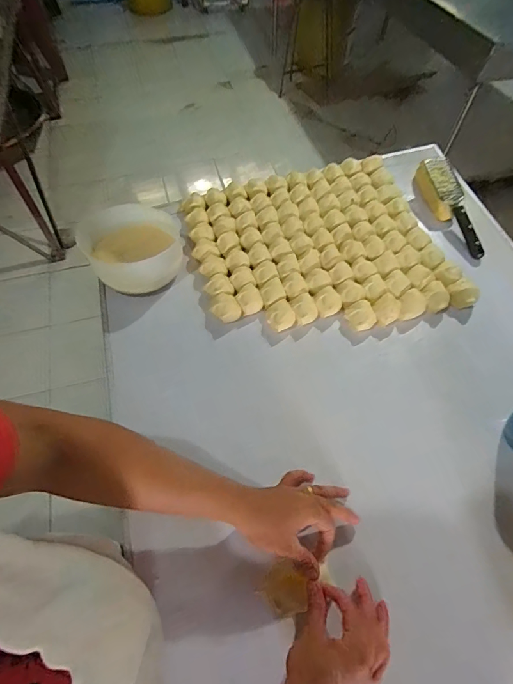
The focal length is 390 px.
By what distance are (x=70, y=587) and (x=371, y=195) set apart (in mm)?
810

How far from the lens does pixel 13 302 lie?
69.58 inches

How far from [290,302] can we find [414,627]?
1.631ft

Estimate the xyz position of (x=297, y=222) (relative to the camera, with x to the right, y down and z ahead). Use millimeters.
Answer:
(80, -237, 767)

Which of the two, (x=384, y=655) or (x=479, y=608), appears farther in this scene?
(x=479, y=608)

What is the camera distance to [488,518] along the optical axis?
21.70 inches

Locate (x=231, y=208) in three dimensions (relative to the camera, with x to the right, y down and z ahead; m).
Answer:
(-0.052, -0.276, 0.801)

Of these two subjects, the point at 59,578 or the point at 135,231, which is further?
the point at 135,231

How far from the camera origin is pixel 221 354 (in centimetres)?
68.6

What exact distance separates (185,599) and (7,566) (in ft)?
1.006

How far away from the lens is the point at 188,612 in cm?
49.0

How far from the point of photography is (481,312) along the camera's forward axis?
0.711m

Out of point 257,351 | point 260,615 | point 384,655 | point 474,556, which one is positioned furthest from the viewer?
point 257,351

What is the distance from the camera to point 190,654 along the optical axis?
464 mm

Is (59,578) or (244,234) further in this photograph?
(244,234)

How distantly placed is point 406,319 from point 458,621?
439mm

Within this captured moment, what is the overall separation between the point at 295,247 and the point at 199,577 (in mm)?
560

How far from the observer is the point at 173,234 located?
0.708 metres

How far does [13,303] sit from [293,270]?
5.174 feet

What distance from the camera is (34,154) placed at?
2.180 m

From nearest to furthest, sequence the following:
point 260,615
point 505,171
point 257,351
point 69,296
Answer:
point 260,615 < point 257,351 < point 69,296 < point 505,171

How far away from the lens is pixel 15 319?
5.700 feet

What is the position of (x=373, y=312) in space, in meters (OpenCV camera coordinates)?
(0.199, -0.050, 0.657)
